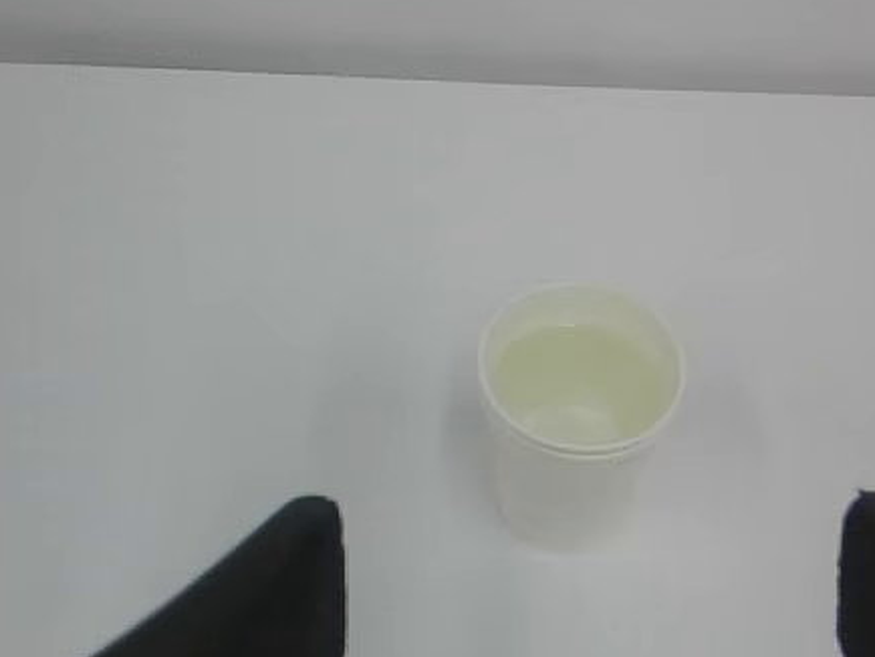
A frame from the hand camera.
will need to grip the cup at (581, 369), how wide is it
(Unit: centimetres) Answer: Roughly 6.3 centimetres.
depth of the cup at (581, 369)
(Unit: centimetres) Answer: Roughly 37.0 centimetres from the viewpoint.
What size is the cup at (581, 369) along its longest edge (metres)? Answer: My estimate is 0.095 metres.
